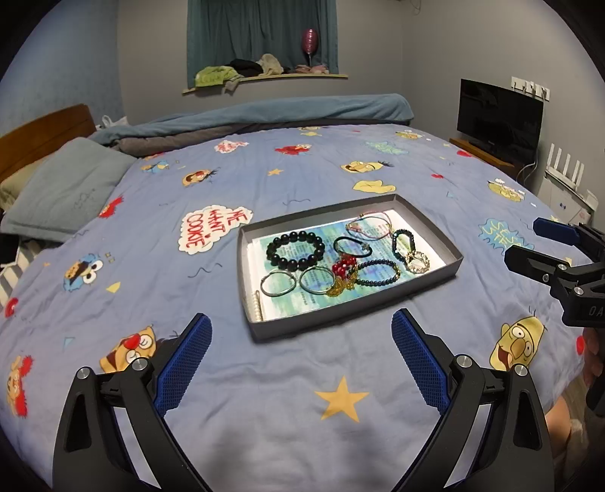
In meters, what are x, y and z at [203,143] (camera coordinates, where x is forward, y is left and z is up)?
(0.928, 0.456, 0.492)

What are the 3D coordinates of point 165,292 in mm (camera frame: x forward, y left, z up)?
(302, 205, -64)

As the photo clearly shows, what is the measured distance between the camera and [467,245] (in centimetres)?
33.4

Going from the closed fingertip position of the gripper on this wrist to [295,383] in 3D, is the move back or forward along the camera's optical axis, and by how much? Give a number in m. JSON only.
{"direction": "forward", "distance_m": 0.074}

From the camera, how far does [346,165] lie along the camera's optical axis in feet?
2.04

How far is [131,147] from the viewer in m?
0.86

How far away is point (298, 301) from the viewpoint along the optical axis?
11.25 inches

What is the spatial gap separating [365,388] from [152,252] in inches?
16.02

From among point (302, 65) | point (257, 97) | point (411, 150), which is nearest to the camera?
point (411, 150)

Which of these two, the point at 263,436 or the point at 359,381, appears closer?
the point at 263,436

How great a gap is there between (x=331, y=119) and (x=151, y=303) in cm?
115.1

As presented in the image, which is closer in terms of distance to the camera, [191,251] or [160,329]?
[160,329]

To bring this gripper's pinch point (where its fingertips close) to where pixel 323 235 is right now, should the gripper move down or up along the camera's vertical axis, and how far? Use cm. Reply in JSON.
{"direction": "up", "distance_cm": 5.9}

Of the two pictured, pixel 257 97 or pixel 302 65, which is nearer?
pixel 257 97

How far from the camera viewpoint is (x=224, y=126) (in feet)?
3.22

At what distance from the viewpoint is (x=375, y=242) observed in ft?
1.18

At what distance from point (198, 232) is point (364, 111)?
1103 millimetres

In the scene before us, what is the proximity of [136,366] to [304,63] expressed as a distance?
305.0cm

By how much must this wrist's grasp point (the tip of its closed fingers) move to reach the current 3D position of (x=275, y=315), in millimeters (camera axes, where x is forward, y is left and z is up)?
(141, 33, -43)

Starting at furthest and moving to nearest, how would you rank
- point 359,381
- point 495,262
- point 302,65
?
point 302,65 > point 495,262 > point 359,381

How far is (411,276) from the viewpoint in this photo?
29.6cm

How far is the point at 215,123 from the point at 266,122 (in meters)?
0.26

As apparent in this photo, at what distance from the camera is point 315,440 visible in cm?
15.8

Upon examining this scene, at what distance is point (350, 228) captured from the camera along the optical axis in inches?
15.18

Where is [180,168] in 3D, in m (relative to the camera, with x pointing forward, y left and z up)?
(0.716, 0.435, 0.293)

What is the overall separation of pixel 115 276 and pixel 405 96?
2.79m

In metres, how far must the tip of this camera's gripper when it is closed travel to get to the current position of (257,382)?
0.13
